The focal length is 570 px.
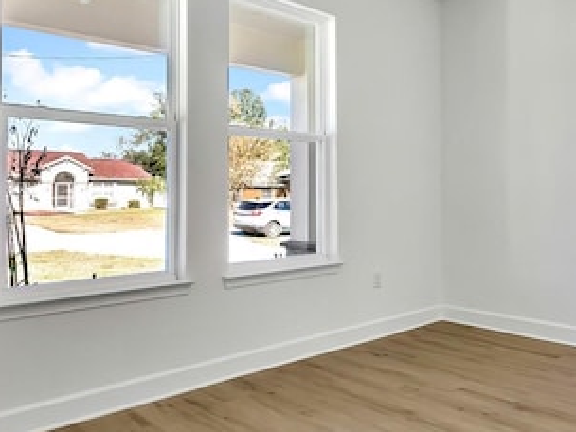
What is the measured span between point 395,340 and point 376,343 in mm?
187

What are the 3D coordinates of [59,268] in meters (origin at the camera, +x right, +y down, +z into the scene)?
(-1.12, 0.25, 3.04)

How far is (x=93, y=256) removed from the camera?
10.3 ft

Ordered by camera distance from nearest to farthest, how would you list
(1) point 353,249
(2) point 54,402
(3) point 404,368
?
(2) point 54,402 < (3) point 404,368 < (1) point 353,249

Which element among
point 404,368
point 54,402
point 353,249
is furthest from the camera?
point 353,249

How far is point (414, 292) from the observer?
4705 millimetres

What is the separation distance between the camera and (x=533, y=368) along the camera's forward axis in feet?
11.5

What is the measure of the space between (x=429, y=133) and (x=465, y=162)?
40 centimetres

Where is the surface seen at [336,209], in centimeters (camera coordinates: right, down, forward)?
(37, -5, 415)

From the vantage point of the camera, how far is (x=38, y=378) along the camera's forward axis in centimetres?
287

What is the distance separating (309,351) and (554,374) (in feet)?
5.19

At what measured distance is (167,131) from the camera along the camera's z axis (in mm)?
3350

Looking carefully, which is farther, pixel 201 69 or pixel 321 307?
pixel 321 307

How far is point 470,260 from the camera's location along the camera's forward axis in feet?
15.4

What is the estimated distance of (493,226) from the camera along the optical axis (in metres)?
4.51

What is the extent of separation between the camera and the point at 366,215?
4338mm

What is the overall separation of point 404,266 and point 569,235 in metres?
1.31

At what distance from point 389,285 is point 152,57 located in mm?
2466

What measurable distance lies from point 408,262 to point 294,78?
1.78m

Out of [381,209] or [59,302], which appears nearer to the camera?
[59,302]

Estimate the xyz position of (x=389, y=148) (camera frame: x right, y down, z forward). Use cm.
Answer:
(84, -55, 448)

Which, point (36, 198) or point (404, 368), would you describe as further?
point (404, 368)

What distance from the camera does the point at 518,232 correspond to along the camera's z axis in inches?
171
